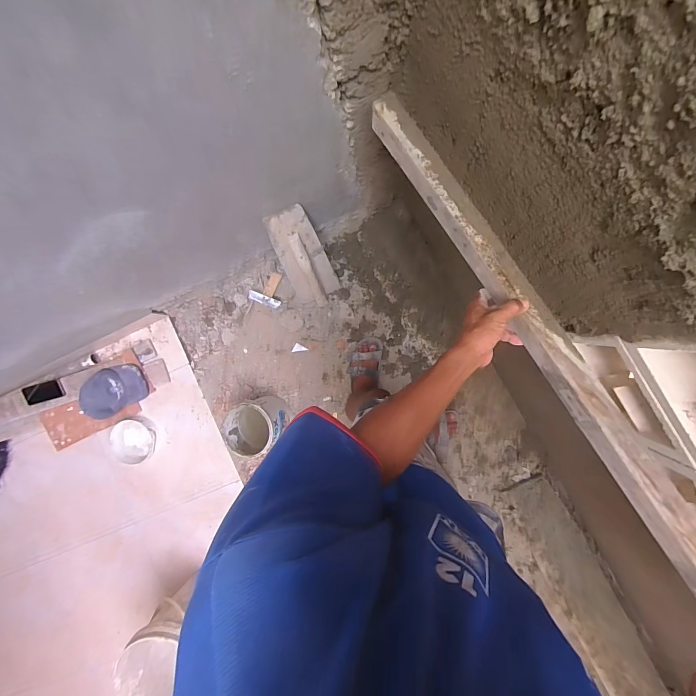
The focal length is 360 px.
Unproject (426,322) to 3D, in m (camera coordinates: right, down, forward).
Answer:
(0.267, -0.088, 1.239)

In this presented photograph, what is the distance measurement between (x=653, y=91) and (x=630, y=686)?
5.543 feet

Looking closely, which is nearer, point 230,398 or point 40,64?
point 40,64

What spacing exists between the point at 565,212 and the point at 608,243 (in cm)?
6.4

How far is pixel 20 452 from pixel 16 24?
5.181ft

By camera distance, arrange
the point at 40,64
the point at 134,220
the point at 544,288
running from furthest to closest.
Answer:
the point at 134,220 > the point at 544,288 > the point at 40,64

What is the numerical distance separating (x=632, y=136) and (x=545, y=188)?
15.2 cm

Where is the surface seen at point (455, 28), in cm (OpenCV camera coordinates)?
(12.5, -37.2, 42.2)

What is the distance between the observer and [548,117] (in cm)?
36.1

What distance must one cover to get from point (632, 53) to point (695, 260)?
160 mm

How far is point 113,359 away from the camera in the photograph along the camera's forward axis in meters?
1.378

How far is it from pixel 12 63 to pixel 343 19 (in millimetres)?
384

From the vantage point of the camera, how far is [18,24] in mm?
341

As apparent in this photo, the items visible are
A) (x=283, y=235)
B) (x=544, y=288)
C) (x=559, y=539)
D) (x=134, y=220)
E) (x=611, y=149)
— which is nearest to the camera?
(x=611, y=149)

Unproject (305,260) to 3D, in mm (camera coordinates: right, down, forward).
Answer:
(-123, -255, 1052)

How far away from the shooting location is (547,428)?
3.922 feet

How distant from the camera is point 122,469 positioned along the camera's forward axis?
135.6cm

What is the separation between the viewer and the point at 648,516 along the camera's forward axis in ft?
1.575

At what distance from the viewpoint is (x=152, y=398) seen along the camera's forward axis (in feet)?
4.514

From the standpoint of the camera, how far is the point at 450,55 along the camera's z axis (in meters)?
0.461

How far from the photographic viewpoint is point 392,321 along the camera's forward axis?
1.285m

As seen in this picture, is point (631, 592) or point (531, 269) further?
point (631, 592)

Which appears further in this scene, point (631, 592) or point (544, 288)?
point (631, 592)
